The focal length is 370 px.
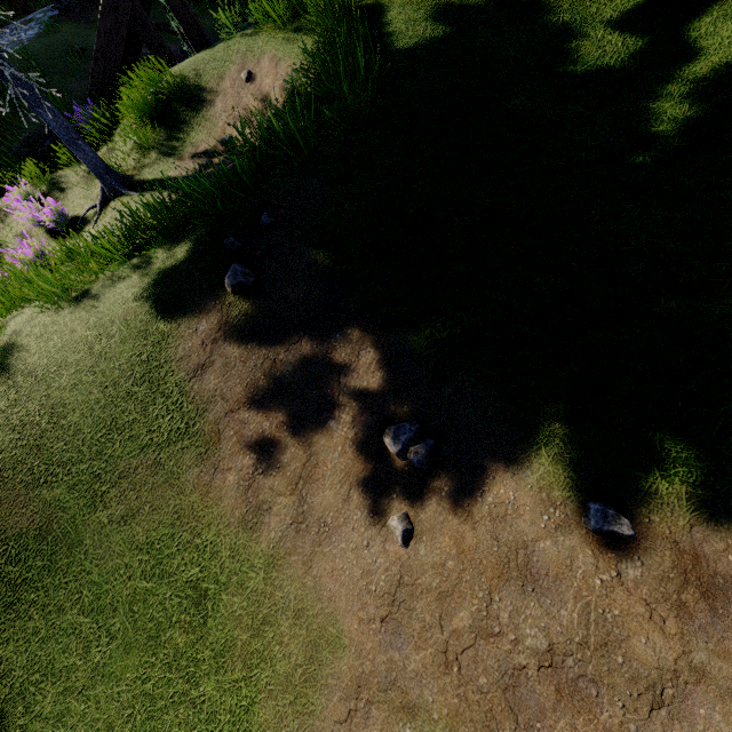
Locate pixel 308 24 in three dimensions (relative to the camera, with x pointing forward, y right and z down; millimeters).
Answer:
(5195, -820, -4846)

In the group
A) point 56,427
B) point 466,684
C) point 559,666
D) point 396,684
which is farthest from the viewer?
point 56,427

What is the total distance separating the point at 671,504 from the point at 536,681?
3.81ft

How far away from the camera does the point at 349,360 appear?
3.37m

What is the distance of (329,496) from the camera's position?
9.57ft

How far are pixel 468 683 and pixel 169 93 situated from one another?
9453 millimetres

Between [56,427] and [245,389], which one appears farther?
[56,427]

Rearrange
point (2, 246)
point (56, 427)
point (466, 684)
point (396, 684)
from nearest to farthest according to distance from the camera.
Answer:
point (466, 684)
point (396, 684)
point (56, 427)
point (2, 246)

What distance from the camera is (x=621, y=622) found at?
5.96ft

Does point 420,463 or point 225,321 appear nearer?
point 420,463

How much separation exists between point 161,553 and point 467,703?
265cm

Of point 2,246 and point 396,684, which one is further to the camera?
point 2,246

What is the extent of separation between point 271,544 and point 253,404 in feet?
4.07

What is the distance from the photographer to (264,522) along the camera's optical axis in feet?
9.95

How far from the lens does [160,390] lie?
372 centimetres

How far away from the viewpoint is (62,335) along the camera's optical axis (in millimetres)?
4297

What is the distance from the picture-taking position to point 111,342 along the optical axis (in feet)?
13.2

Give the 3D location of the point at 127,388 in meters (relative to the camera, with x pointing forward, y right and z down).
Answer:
(3.80, -2.48, 0.23)

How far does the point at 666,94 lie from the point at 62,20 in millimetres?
18672

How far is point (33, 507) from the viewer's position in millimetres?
3590

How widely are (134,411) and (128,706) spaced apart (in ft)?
7.84

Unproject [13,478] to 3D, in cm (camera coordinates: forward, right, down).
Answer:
(371, -357, 114)

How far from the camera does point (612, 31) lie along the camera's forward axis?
397 cm
